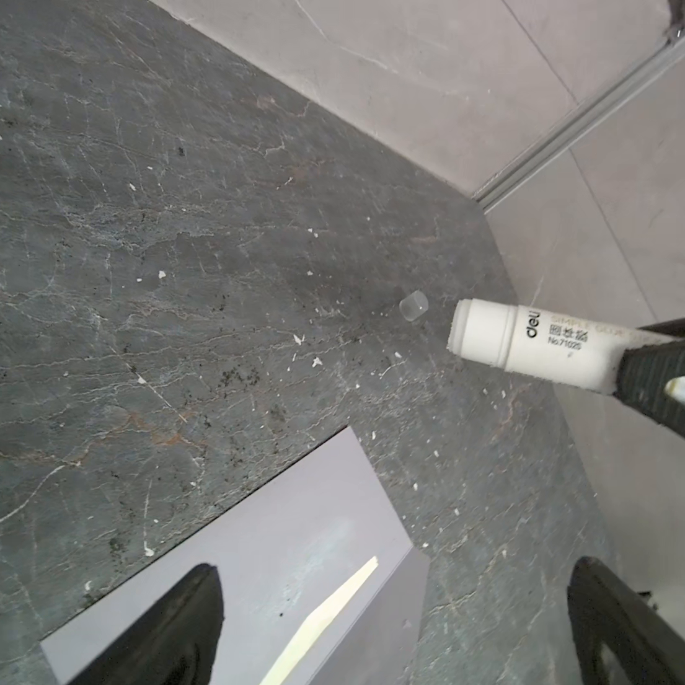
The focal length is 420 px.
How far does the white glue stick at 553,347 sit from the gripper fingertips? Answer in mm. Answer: 96
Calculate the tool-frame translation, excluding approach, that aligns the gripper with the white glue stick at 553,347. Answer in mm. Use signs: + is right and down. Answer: 58, -22
